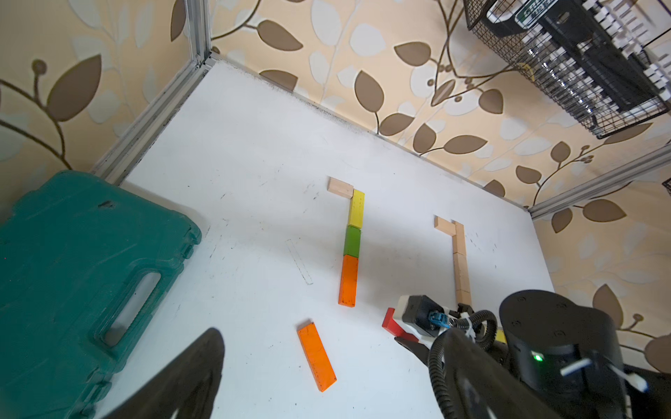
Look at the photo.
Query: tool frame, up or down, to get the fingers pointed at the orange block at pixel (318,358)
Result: Down.
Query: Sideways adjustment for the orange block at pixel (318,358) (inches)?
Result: 1.0 inches to the left.
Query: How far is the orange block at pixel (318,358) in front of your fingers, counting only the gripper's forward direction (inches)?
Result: Around 6.7 inches.
